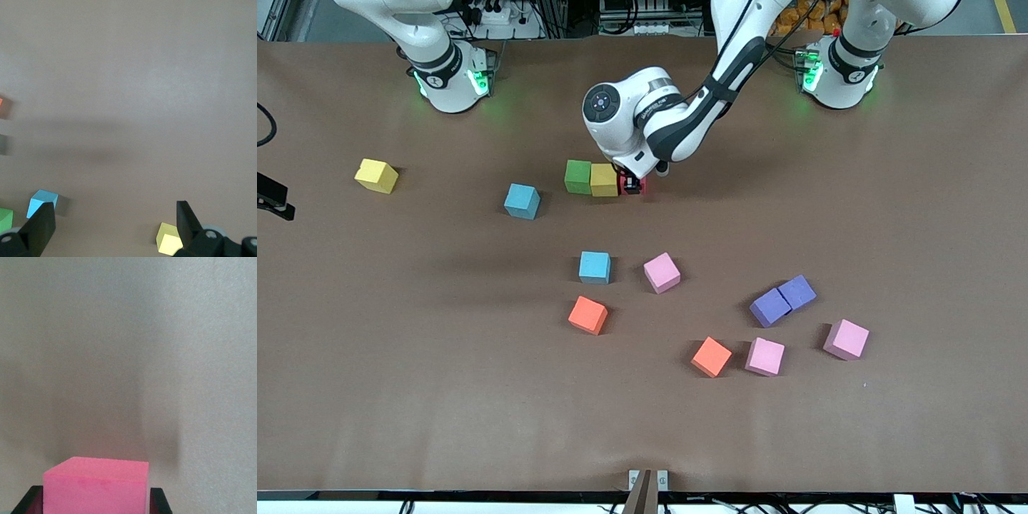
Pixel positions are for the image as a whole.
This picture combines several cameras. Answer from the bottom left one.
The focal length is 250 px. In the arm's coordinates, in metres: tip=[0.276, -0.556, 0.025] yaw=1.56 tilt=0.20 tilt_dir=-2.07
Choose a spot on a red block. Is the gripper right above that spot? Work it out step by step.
Red block: pixel (96, 512)
Where the gripper would land: (96, 506)
Offset right in the picture ~ 0.005 m
Offset up in the picture ~ 0.004 m
Picture right, in the arm's axes = (cos(yaw), sin(yaw)) = (cos(1.56), sin(1.56)) = (0.011, 1.000)
Picture up, in the arm's axes = (-sin(yaw), cos(yaw)) = (-1.000, 0.011)
Move = offset right * picture right + offset up * picture up = 0.005 * (0.011, 1.000) + 0.004 * (-1.000, 0.011) = (-0.004, 0.005) m
New position = tip + move = (0.276, -0.556) + (-0.004, 0.005) = (0.272, -0.551) m
Length of the move = sqrt((-0.004)**2 + 0.005**2) = 0.006 m
Lined up (within 0.02 m)? 0.006 < 0.02, so yes
